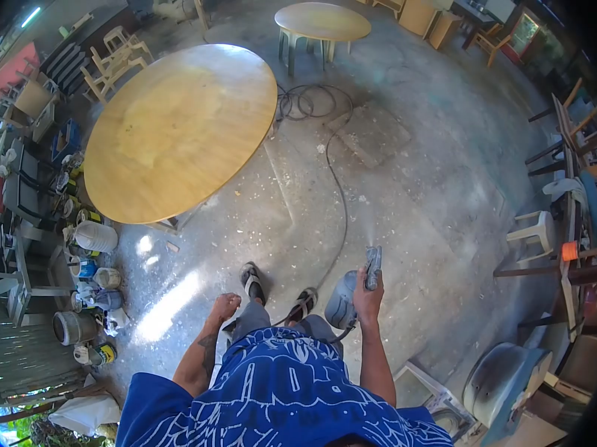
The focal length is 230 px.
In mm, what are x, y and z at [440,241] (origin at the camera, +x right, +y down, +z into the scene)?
(945, 110, 1309)

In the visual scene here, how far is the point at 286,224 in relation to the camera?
1336 mm

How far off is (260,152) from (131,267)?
1.192 metres

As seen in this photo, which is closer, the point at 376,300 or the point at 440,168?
the point at 376,300

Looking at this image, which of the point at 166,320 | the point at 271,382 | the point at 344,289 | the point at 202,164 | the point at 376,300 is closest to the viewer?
the point at 271,382

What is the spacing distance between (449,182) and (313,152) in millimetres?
1020

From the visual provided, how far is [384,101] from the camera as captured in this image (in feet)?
4.941

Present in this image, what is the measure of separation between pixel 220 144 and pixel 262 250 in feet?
2.236

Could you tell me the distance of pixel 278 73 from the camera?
5.082 feet

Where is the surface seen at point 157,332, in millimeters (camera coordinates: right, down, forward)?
(-920, 720, 1174)

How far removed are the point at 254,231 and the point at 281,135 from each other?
667mm

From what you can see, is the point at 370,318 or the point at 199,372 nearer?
the point at 199,372

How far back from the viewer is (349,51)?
5.136 feet

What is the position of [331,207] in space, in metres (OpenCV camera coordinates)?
(0.197, -0.096, 1.360)

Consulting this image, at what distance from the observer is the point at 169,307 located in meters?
1.233

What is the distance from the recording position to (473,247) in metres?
1.300

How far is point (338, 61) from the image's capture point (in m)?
1.562

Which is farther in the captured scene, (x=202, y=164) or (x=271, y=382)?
(x=202, y=164)

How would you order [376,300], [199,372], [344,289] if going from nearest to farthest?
[199,372] < [376,300] < [344,289]

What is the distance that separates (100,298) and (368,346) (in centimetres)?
156.7

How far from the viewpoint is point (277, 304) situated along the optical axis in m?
1.250

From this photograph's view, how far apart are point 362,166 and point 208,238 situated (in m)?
1.083

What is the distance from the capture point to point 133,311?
1194 millimetres
